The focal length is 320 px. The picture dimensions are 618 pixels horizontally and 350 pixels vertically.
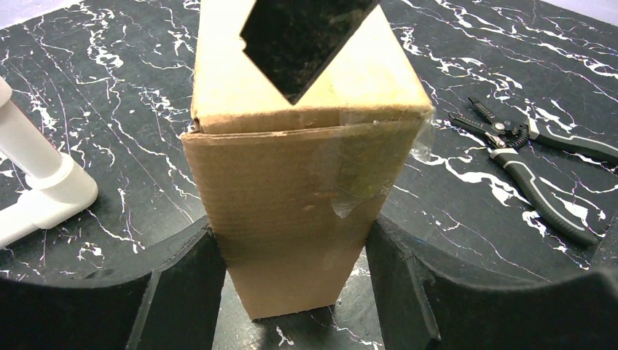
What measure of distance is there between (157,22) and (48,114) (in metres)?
0.198

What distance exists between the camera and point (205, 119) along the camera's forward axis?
7.3cm

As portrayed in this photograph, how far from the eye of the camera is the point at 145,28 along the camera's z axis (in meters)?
0.439

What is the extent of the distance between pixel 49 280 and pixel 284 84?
273mm

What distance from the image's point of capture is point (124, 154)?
0.308 m

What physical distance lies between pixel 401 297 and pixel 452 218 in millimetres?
197

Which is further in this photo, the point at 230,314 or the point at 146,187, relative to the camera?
the point at 146,187

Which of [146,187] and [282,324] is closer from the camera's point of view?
[282,324]

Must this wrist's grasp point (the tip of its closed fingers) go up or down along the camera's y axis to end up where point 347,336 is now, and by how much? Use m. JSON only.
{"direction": "down", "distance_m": 0.091}

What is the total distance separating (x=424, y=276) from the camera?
0.256 feet

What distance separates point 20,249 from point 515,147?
0.446 metres

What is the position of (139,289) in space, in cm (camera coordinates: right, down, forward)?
(-3.4, 2.3, 6.5)

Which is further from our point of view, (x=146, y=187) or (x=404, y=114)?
(x=146, y=187)

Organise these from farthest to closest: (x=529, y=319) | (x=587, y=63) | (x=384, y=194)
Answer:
(x=587, y=63)
(x=384, y=194)
(x=529, y=319)

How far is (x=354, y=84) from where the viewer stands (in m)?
0.080

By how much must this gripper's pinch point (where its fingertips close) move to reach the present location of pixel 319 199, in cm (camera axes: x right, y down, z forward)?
(0.7, -1.1, -5.0)

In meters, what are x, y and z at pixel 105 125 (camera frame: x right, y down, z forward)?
(-0.210, -0.056, 0.332)

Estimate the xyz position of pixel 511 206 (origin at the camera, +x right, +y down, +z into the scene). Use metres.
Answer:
(0.182, 0.025, 0.272)

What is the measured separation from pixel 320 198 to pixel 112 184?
26.1 cm

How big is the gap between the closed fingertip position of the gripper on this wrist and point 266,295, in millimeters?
58

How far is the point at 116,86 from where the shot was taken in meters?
0.368

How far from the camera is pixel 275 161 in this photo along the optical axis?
8.2 centimetres

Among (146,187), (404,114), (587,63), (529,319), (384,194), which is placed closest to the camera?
(529,319)

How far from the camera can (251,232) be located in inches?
4.38

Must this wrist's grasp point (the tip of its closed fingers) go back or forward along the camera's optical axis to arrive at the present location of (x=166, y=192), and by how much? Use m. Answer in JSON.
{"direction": "forward", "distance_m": 0.133}

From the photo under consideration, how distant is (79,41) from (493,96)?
531mm

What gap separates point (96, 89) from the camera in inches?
14.34
